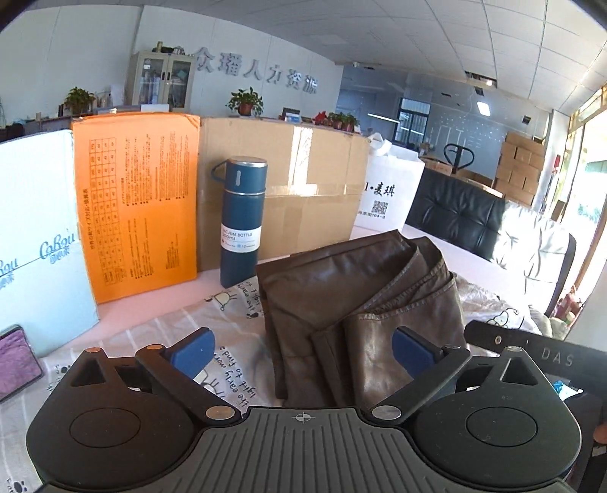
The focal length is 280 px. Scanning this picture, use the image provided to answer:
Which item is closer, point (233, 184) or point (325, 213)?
point (233, 184)

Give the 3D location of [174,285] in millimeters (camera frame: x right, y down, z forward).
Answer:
(-231, 44, 464)

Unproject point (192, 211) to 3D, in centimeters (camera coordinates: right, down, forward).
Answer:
(-18.5, -8.1, 43.6)

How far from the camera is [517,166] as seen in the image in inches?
113.47

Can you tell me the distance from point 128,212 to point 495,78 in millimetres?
5078

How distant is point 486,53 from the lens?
2334 millimetres

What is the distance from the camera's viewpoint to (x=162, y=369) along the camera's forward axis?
0.078 meters

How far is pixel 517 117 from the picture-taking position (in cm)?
411.6

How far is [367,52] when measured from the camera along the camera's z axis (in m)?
4.012

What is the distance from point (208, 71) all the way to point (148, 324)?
14.089ft

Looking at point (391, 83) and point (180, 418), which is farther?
point (391, 83)

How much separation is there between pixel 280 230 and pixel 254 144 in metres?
0.194

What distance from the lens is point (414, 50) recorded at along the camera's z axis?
324.0cm

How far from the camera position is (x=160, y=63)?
2.546 m

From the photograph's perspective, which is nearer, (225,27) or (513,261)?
(513,261)

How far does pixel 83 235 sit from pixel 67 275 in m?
0.077

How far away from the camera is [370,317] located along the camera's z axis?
31.9cm

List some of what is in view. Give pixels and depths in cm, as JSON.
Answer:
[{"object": "brown leather-look garment", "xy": [357, 303], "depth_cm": 35.4}, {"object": "dark blue vacuum bottle", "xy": [241, 220], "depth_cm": 42.6}]
